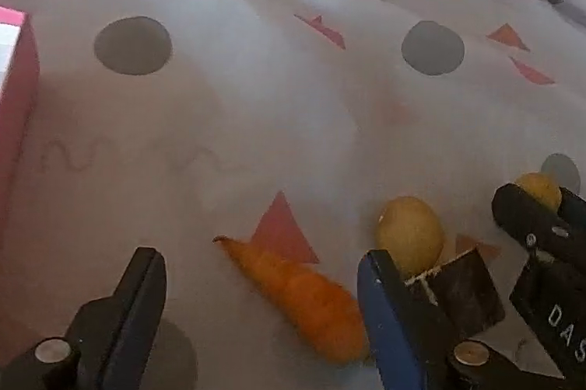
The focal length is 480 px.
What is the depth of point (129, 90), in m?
0.17
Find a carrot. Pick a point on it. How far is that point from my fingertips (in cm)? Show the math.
Where the fingertips would meet: at (258, 256), depth: about 13.1 cm
Carrot: at (322, 308), depth: about 13.2 cm
Ahead = object depth - fingertip depth = 13.2 - 13.1 = 0.1 cm
Right of the fingertips: about 1.9 cm
Down from the fingertips: about 1.7 cm
Total distance = sqrt(ahead^2 + right^2 + down^2) = sqrt(0.1^2 + 1.9^2 + 1.7^2) = 2.6 cm
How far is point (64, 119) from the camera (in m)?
0.16
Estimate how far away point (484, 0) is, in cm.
27.1
